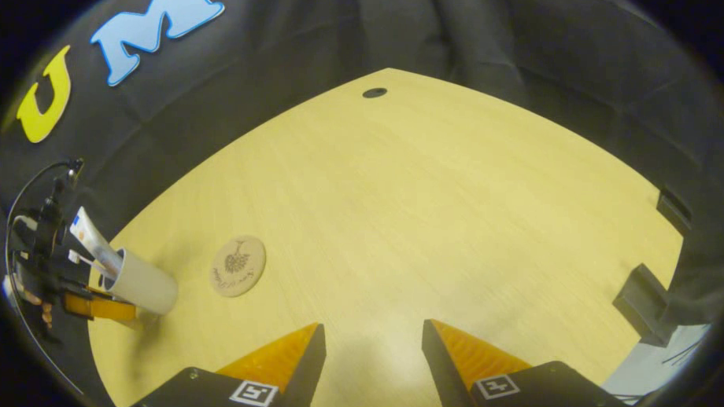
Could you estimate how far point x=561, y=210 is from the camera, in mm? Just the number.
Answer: 216
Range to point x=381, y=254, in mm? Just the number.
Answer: 250
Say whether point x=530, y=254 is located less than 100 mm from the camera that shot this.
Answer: nope
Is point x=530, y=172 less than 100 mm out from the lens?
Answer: nope
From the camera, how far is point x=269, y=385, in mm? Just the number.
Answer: 70
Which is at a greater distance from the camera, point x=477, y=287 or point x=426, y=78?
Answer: point x=426, y=78
